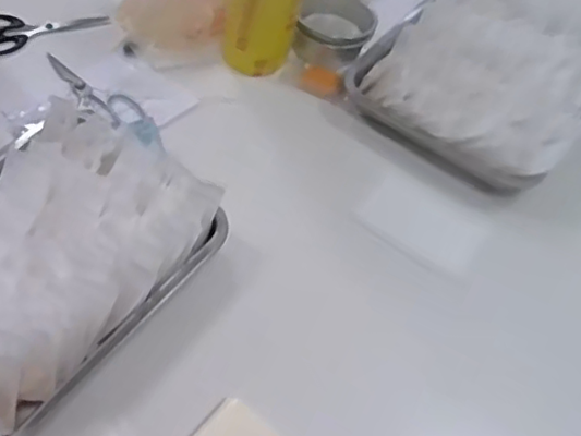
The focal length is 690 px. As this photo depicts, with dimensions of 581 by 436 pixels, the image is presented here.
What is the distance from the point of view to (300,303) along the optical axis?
73.4 cm

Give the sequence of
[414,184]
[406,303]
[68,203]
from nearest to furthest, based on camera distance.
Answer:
1. [68,203]
2. [406,303]
3. [414,184]

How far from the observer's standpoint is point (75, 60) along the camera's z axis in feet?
2.909

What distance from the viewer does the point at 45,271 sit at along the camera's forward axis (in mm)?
623

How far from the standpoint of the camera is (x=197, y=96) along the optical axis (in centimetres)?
88.3

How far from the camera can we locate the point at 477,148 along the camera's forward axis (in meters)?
0.843

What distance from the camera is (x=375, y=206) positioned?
81.5 centimetres

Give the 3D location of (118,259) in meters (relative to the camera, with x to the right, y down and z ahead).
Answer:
(-0.164, 0.040, 0.643)

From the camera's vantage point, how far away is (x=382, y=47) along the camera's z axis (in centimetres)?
95.4

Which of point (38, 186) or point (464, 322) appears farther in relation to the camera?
point (464, 322)

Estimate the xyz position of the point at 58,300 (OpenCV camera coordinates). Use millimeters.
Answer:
(-213, 76, 612)

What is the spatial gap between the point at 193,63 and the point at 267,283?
36.1 cm

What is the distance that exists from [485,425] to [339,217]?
0.246 meters

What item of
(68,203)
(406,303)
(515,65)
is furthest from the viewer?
(515,65)

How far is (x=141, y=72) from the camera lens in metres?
0.896

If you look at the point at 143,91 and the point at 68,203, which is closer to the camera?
the point at 68,203

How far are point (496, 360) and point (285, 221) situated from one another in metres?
0.250

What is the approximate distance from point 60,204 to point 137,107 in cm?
22.0

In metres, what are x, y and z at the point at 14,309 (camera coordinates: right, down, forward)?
(-0.253, 0.084, 0.607)

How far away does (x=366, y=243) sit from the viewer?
31.02 inches

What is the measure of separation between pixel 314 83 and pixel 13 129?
400 mm

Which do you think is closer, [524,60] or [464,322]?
[464,322]

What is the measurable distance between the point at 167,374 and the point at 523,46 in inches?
25.38
